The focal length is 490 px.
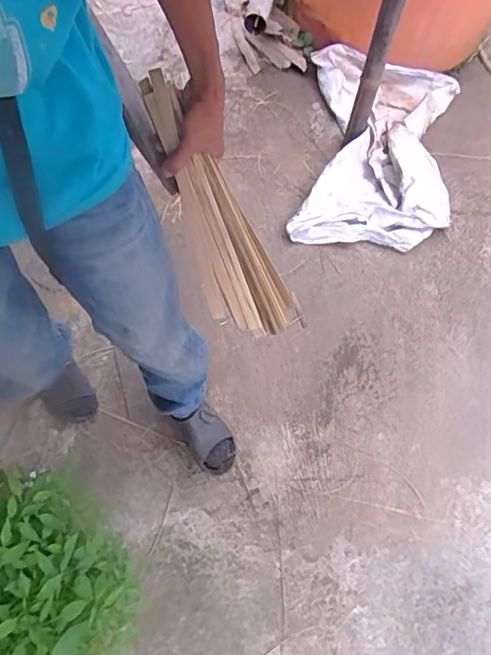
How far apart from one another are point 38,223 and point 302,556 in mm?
942

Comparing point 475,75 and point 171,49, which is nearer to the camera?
point 171,49

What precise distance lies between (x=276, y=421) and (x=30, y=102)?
3.162 ft

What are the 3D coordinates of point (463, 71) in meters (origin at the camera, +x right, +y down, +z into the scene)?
(0.844, -0.992, 1.886)

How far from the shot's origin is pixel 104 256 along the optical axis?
0.61 metres

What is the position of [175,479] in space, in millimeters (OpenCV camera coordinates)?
(-167, 364, 1168)

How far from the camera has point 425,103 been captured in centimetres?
166.7

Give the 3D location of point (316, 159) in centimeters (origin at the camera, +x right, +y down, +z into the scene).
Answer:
(23.5, -55.6, 161.0)

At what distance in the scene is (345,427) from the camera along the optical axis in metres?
1.26

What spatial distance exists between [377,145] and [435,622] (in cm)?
134.7

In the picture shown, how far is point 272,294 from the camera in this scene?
69.2cm

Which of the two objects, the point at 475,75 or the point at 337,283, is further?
the point at 475,75

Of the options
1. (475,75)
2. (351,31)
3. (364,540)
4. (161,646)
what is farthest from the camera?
(475,75)

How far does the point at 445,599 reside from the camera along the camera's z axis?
1.10 metres

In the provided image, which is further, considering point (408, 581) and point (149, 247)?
point (408, 581)

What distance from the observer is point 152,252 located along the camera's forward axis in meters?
0.64

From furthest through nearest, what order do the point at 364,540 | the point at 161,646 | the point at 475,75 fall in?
the point at 475,75
the point at 364,540
the point at 161,646

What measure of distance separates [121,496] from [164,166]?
0.80 m

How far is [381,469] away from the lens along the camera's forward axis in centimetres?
121.7

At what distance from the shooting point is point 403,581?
1111mm

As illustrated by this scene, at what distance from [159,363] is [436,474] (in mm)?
852

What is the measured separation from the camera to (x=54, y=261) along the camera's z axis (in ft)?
1.95

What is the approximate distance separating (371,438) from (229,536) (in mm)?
431
